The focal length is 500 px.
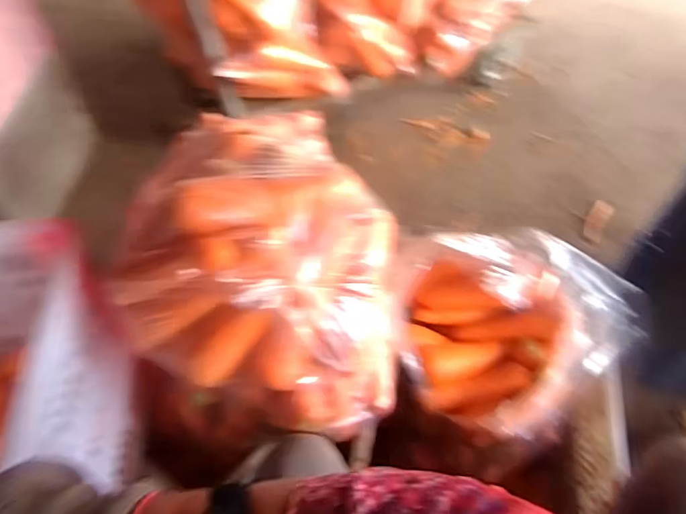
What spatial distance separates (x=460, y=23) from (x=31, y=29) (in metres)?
1.023

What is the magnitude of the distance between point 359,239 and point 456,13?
1.026 meters

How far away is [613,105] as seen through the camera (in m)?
1.772

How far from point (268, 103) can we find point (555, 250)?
0.843m

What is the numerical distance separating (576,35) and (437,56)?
1409 millimetres

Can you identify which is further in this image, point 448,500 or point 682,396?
point 682,396

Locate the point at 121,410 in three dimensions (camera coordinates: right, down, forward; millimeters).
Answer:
(-263, 183, 595)

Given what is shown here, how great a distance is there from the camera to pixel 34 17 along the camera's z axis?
43.63 inches

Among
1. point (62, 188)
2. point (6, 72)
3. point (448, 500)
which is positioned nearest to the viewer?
point (448, 500)

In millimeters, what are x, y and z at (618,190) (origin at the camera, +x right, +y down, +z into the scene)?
(758, -184, 1376)

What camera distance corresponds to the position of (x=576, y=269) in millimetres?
742

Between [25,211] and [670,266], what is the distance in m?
1.445

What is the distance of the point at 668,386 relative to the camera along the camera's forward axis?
1.107 meters

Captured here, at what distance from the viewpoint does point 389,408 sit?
626mm

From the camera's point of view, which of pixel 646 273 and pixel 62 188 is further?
pixel 62 188

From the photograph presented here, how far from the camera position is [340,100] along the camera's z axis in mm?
1359

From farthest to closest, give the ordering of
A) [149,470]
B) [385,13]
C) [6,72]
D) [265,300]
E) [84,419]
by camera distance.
[385,13] > [6,72] > [149,470] > [84,419] > [265,300]

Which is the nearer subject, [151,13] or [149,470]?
[149,470]

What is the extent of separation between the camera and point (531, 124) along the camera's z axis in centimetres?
157.4

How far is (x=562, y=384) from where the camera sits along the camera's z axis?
71.3 centimetres

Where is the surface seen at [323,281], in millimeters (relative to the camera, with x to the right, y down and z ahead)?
(-20, 25, 502)

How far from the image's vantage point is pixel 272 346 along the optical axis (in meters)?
0.499

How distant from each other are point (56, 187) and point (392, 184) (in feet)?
2.914
